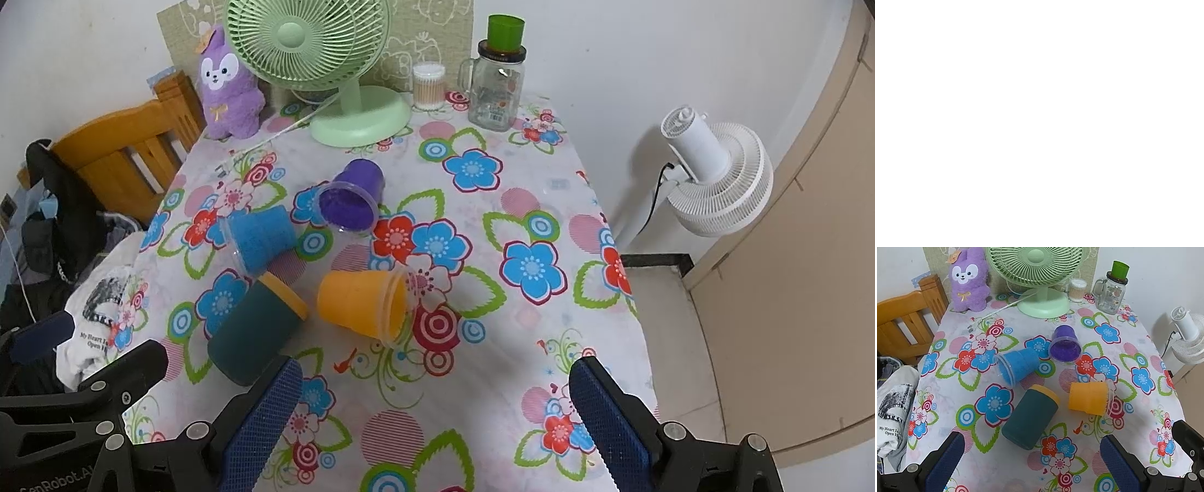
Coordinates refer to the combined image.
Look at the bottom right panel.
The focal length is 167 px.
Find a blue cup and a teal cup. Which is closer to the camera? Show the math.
Blue cup: pixel (1017, 365), depth ~ 32.1 cm
Teal cup: pixel (1029, 419), depth ~ 27.8 cm
Depths: 27.8 < 32.1
Answer: teal cup
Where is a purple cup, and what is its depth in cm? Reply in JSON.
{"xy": [1065, 346], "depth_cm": 40.8}
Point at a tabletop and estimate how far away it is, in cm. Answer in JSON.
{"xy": [1165, 370], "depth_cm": 39.1}
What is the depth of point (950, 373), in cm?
38.9
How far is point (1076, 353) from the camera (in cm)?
38.2
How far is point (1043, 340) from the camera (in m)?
0.433
